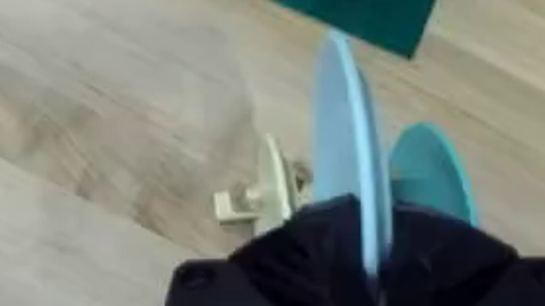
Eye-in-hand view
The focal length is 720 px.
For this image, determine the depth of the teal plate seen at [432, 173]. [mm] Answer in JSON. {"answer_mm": 328}
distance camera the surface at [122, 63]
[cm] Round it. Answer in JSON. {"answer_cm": 43}
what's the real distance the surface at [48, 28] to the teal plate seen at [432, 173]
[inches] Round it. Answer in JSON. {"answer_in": 9}
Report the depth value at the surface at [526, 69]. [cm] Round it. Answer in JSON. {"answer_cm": 43}
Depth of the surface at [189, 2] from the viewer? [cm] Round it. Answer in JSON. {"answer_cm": 43}
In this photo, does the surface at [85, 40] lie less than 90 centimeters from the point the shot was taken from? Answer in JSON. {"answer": true}
